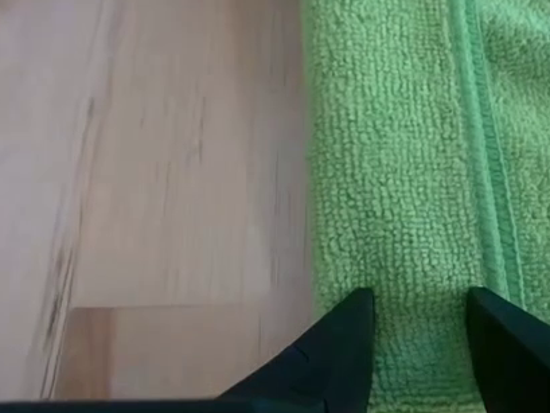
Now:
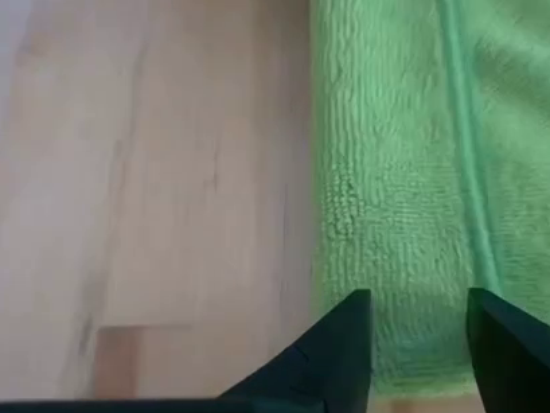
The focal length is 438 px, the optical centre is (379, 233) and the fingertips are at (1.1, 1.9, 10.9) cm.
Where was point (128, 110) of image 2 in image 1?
[102, 71]
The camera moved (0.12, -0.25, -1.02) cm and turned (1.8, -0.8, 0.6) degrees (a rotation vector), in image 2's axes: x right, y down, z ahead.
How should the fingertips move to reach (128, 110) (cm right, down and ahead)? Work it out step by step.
Same point in image 1: (102, 71)
Lens distortion: small
With the camera's turn undone = (102, 71) rotated by (-1.8, 0.8, -0.6) degrees = (112, 91)
Parallax in y = 91 - 110 = -19 px
Pixels from centre = 91 - 233 = -142 px
Depth = (focal length · move down - pixels from centre · move ahead) / parallax = (438 · (-0.25) - (-142) · (-1.02)) / (-19) = (-109.5 - 144.84) / (-19) = -254.34 / (-19) = 13.4 cm
Right of the camera = (x - centre x) · depth / focal length = (128 - 379) · 13.4 / 438 = -7.7 cm
Down from the camera = (y - centre y) · depth / focal length = (110 - 233) · 13.4 / 438 = -3.8 cm
From the fingertips = (right, down, depth) - fingertips = (-7.7, -3.8, 13.4) - (1.1, 1.9, 10.9) = (-8.8, -5.7, 2.5) cm
Is that point where the fingertips would close? no
